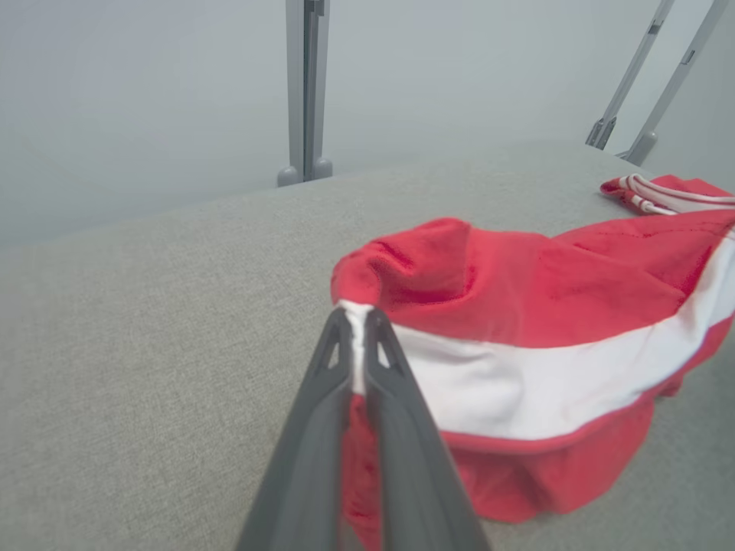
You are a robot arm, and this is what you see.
What's the as-the-crow-flies distance from pixel column 537, row 263 to pixel column 17, row 282?
A. 174 mm
B. 123 mm
C. 244 mm
D. 344 mm
D
What's the distance to pixel column 602, row 264 from the camera position?
A. 189 mm
B. 311 mm
A
What's the camera depth reading for pixel column 17, row 282?
A. 368 mm
B. 182 mm
C. 259 mm
C
Which is nearer to the camera, would you say: pixel column 690, row 53 or pixel column 429, row 246?
A. pixel column 690, row 53
B. pixel column 429, row 246
B
How far back is pixel column 91, row 61 relative to pixel column 467, row 328, as seen by the camera?
A. 329 mm
B. 161 mm
A
How far does the camera sit from pixel column 537, row 263?
A. 189 mm
B. 96 mm
A
Tell me how far it is between pixel column 467, row 328 and pixel column 602, row 264.
A. 32 mm
B. 203 mm
C. 110 mm
D. 60 mm
C
